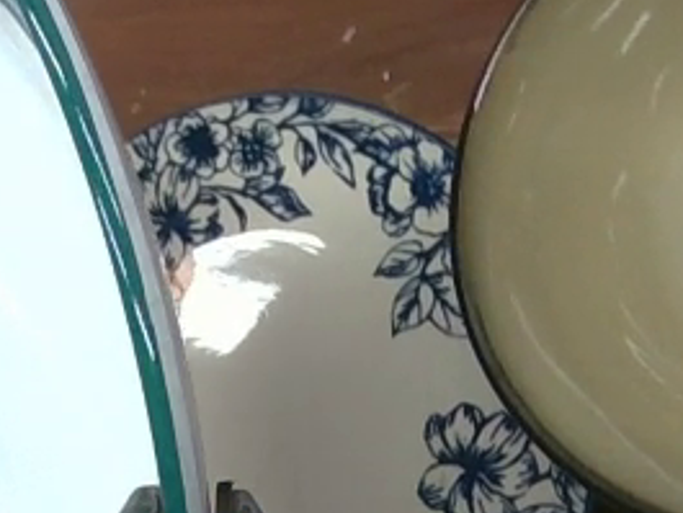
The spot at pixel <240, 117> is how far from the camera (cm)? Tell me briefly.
32 cm from the camera.
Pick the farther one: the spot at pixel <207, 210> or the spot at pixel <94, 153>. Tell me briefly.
Looks like the spot at pixel <207, 210>.
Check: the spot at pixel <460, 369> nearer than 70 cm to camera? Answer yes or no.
Yes.
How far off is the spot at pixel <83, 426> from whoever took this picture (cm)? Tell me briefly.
It's roughly 19 cm from the lens.
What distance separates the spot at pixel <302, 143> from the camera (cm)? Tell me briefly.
It's 32 cm away.
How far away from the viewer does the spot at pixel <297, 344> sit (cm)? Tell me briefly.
Depth: 31 cm.
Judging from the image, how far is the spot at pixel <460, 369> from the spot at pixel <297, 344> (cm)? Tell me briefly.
5 cm or so.
